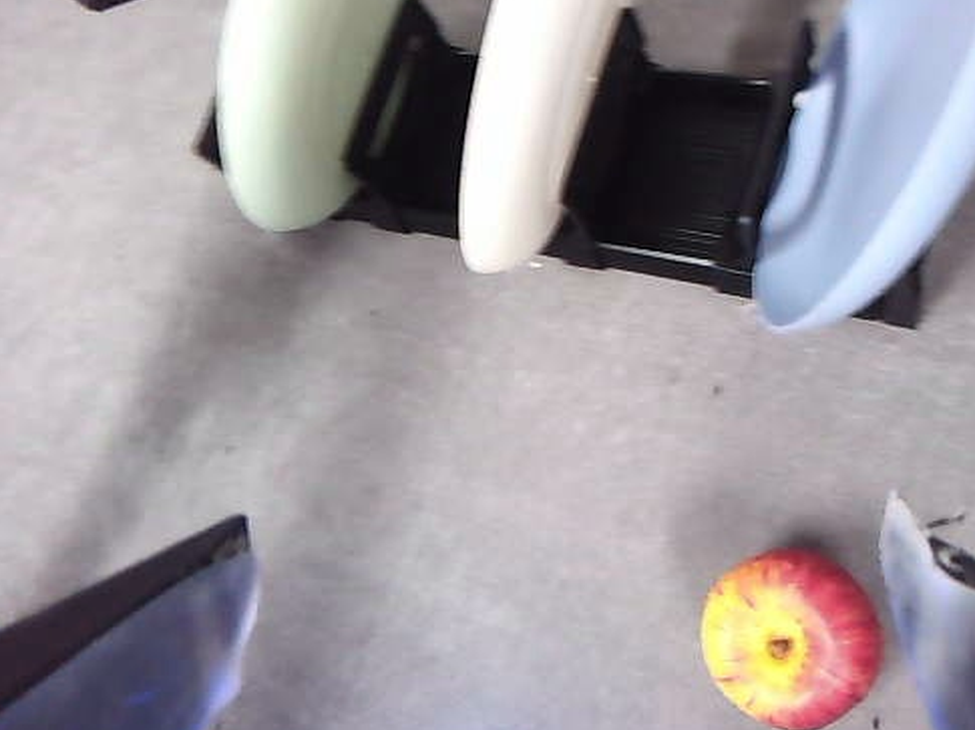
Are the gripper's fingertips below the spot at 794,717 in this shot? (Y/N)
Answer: N.
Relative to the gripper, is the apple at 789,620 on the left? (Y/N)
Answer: N.
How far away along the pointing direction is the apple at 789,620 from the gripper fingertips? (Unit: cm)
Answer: About 18.1 cm.
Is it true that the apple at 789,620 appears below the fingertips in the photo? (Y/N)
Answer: Y.
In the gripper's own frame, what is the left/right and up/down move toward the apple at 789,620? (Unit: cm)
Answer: Right by 8.3 cm, then down by 14.9 cm.
